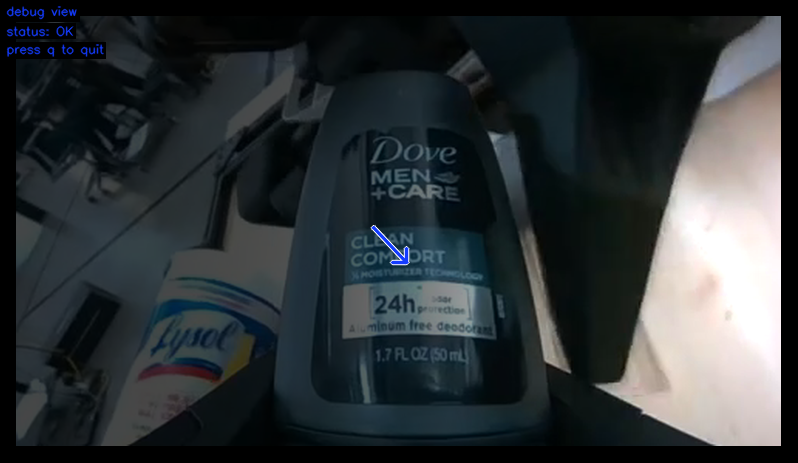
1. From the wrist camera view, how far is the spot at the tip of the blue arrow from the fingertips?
3.7 centimeters.
